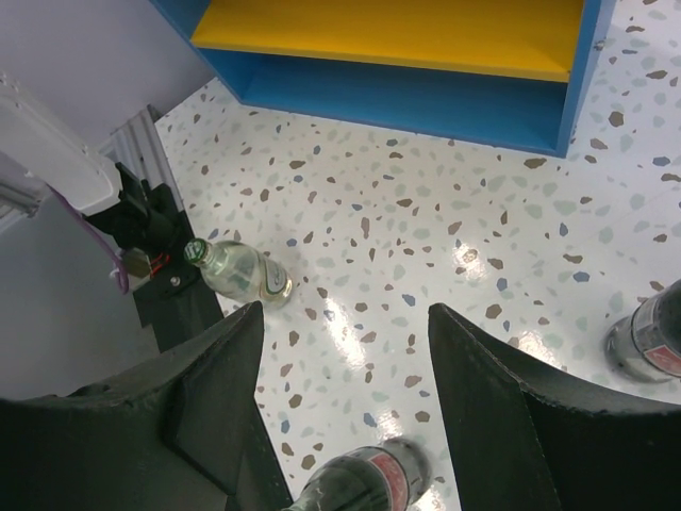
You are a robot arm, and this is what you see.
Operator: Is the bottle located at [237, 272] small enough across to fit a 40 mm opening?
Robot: nope
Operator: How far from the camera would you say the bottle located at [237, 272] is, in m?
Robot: 0.453 m
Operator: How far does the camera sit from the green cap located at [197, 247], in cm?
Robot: 42.0 cm
